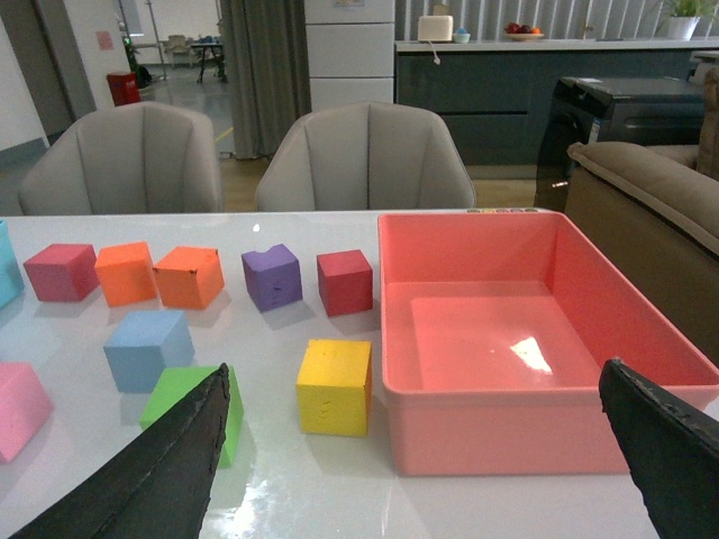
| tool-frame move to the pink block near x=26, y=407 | Left: 31.2 cm; down: 23.6 cm; forward: 21.2 cm. |
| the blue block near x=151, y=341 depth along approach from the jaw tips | 26.5 cm. |
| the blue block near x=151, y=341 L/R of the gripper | Left. |
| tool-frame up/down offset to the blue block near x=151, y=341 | Down: 20.3 cm. |
